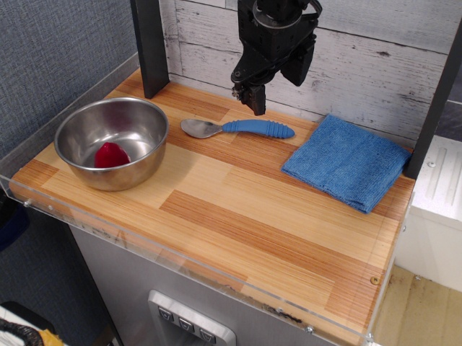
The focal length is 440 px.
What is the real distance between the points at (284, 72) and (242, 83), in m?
0.081
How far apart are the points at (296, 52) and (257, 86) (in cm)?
5.7
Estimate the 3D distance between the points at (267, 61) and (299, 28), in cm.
4.9
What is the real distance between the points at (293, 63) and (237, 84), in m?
0.080
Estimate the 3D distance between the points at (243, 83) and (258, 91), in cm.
1.5
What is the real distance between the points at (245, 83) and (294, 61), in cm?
7.3
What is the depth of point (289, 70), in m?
0.454
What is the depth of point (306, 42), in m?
0.417
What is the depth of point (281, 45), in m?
0.377
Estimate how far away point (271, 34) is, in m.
0.360
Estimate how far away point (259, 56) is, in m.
0.395
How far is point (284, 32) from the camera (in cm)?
36.8
